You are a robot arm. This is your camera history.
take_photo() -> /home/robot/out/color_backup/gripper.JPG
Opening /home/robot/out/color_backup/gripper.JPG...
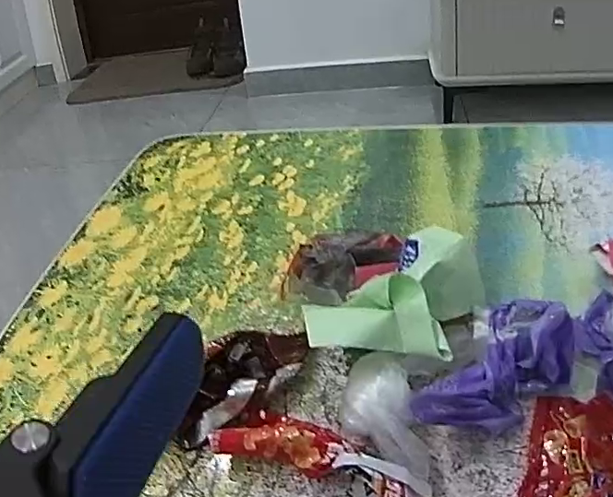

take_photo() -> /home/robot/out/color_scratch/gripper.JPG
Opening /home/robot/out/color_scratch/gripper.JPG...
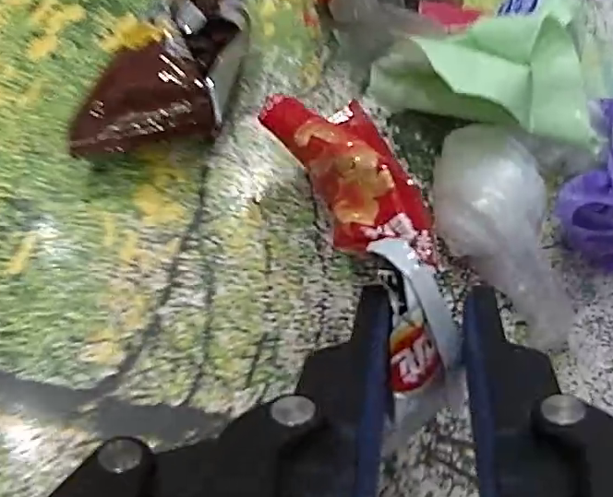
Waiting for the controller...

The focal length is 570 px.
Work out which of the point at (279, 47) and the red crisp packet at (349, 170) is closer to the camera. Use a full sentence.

Between the red crisp packet at (349, 170) and the point at (279, 47), the nearer to the camera turns out to be the red crisp packet at (349, 170).

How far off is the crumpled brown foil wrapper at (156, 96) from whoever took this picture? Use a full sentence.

The photo places the crumpled brown foil wrapper at (156, 96) at a depth of 16.3 centimetres.

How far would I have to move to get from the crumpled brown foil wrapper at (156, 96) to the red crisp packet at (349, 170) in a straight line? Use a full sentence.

The vector from the crumpled brown foil wrapper at (156, 96) to the red crisp packet at (349, 170) has a length of 6.6 centimetres.

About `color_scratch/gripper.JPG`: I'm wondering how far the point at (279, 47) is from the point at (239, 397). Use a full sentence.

distance from the point at (239, 397) to the point at (279, 47) is roughly 13.9 centimetres

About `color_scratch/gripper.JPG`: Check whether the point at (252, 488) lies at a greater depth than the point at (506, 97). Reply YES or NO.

NO.

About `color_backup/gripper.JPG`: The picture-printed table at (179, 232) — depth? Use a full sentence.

From the lens, the picture-printed table at (179, 232) is about 43.4 centimetres away.

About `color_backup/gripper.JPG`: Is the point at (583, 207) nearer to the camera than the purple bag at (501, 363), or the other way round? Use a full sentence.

Comparing the purple bag at (501, 363) with the point at (583, 207), the nearer to the camera is the purple bag at (501, 363).

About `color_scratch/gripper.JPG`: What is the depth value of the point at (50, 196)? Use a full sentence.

In camera coordinates, the point at (50, 196) has a depth of 16.6 centimetres.

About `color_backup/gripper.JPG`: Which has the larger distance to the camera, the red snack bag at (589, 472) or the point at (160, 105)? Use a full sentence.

Between the red snack bag at (589, 472) and the point at (160, 105), the one lying at greater depth is the point at (160, 105).

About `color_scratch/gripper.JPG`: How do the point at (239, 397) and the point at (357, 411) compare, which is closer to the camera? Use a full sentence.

Checking the point at (239, 397) against the point at (357, 411), the one with less depth is the point at (357, 411).

